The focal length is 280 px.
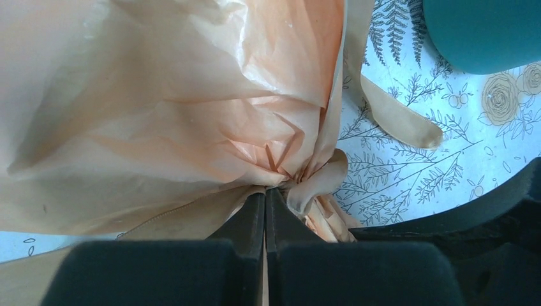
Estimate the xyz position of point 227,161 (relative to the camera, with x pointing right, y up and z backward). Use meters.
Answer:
(-0.023, -0.003, -0.143)

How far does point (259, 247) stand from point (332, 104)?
9.6cm

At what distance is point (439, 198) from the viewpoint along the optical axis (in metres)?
0.21

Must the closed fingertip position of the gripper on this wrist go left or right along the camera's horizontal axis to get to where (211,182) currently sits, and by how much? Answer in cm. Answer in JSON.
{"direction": "left", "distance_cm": 2.8}

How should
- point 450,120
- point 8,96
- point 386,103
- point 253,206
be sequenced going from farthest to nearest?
point 450,120 > point 386,103 > point 8,96 > point 253,206

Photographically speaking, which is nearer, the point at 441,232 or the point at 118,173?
the point at 441,232

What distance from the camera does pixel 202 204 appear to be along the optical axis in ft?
0.51

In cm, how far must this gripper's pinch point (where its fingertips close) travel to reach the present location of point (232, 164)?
2.5

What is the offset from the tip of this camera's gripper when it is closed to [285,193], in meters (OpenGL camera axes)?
(0.009, -0.001, 0.008)

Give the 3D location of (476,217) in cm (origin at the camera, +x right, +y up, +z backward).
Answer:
(7.8, -2.3, -10.3)

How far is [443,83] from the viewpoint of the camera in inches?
8.03

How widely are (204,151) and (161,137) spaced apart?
1.02 inches

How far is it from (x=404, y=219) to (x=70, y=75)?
227 mm

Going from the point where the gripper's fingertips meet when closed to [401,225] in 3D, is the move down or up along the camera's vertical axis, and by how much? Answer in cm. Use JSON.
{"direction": "down", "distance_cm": 1.8}

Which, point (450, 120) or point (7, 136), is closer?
point (7, 136)

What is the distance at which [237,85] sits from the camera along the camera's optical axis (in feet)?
0.46

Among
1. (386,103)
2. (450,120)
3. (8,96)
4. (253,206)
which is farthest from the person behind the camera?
(450,120)

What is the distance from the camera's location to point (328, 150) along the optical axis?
149mm

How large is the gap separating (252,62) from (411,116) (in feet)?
0.39

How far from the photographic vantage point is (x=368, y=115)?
18.9 cm

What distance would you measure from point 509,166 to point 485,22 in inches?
5.23

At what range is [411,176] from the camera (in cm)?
20.1

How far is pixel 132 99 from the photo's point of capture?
0.14 meters

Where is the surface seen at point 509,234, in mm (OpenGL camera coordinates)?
(76, -25, -86)

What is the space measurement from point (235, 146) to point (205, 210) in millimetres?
40

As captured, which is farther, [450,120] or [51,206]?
[450,120]

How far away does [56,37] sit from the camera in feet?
0.42
